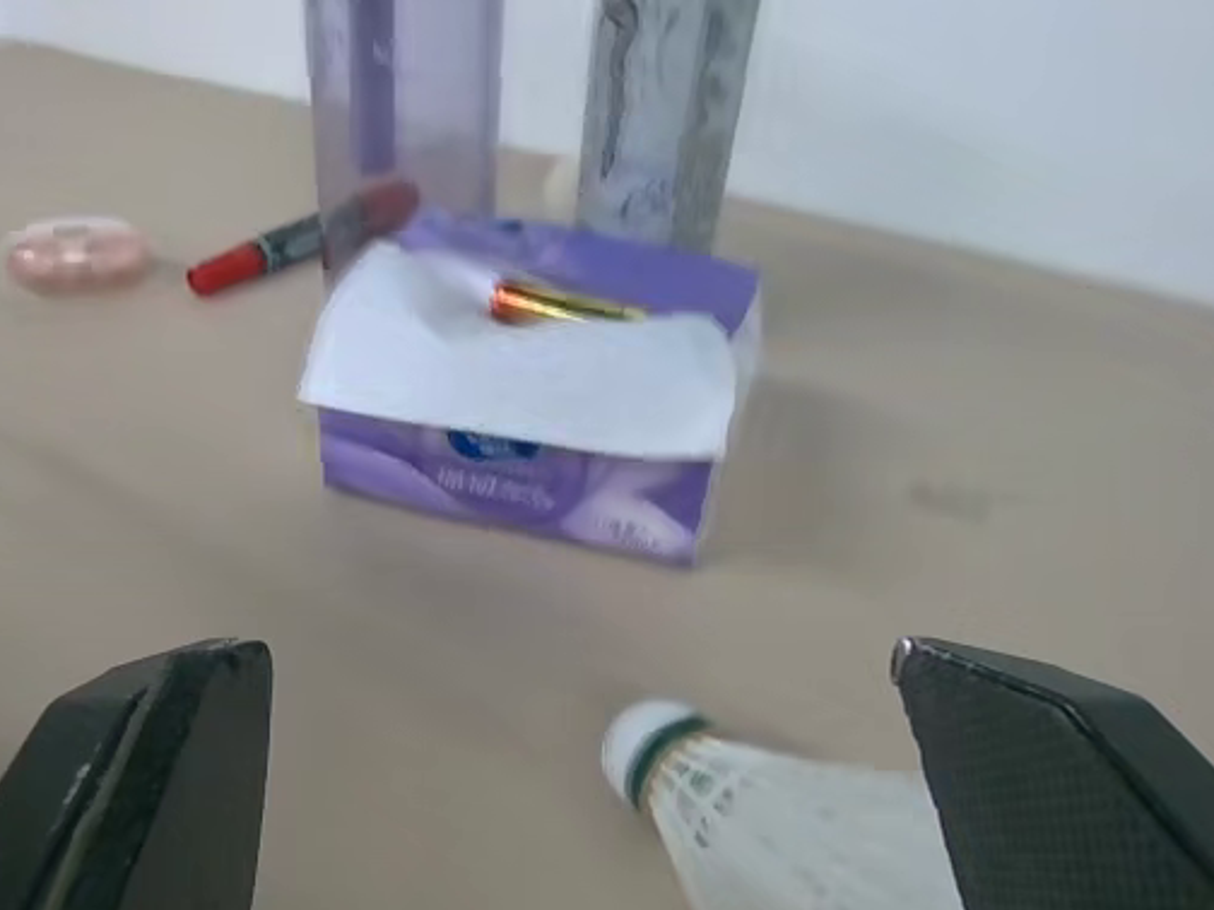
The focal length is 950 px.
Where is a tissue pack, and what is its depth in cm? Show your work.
Position in the image: (576, 432)
Endpoints: (319, 333), (732, 419)
Size in pixels = √((732 − 319)² + (419 − 333)²) = 422 px
Physical size ≈ 11.7 cm
Depth = focal length × physical size / size in pixels = 950 × 11.7 / 422 = 26.3 cm
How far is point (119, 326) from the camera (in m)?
0.386
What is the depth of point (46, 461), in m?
0.309
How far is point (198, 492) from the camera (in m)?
0.303
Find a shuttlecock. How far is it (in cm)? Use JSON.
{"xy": [812, 865], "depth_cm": 18.7}
